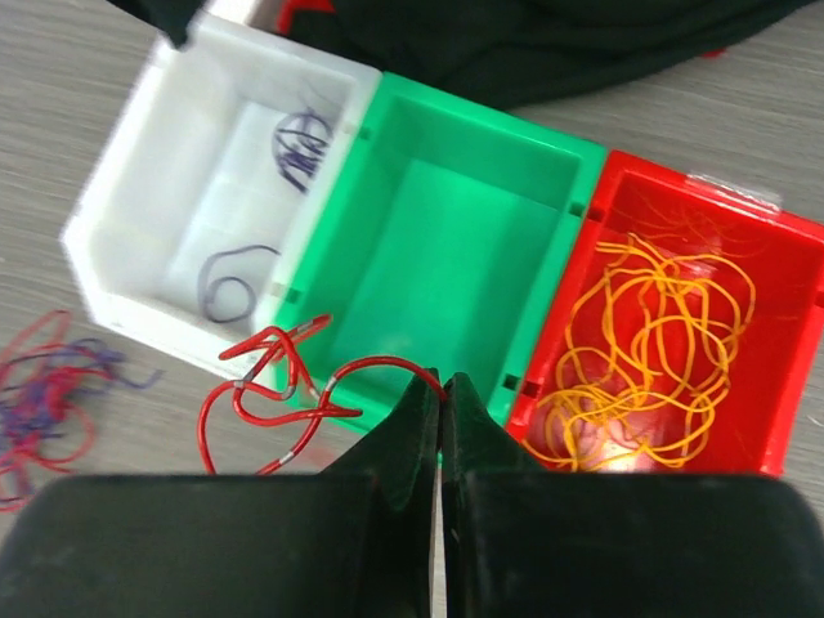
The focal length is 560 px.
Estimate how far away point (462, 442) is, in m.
0.093
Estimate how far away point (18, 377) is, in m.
0.354
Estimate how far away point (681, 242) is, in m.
0.314
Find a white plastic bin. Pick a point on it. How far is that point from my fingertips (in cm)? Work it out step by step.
Where the fingertips would meet: at (439, 383), depth: about 14.9 cm
White plastic bin: at (189, 198), depth: about 35.0 cm
Ahead = object depth - fingertip depth = 35.0 - 14.9 = 20.1 cm
Right of the fingertips: about -16.1 cm
Down from the fingertips: about -9.2 cm
Straight-line distance = sqrt(ahead^2 + right^2 + down^2) = sqrt(20.1^2 + (-16.1)^2 + (-9.2)^2) = 27.3 cm
